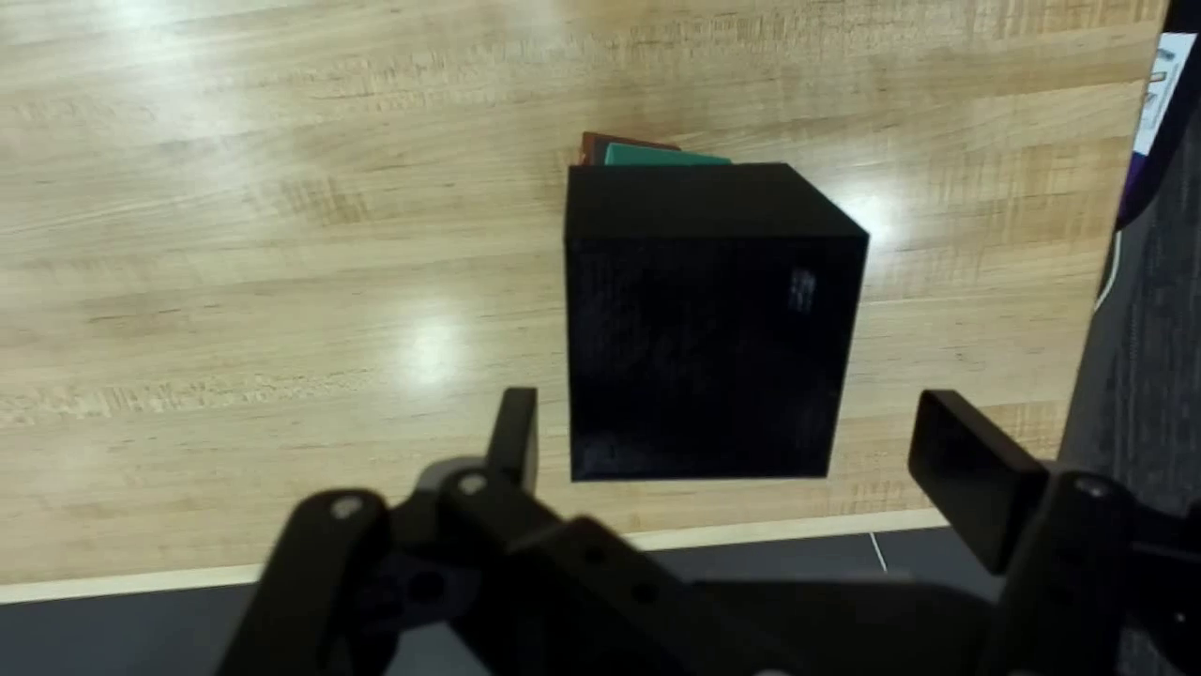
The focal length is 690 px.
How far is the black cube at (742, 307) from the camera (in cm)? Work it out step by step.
Physical size: about 6.2 cm
Opposite edges: (566, 307), (857, 307)
Size in the image = 857 - 566 = 291 px
Depth = focal length * physical size / size in the image = 690 * 6.2 / 291 = 14.7 cm
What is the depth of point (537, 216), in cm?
36.2
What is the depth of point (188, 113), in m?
0.34
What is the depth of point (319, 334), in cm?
39.8
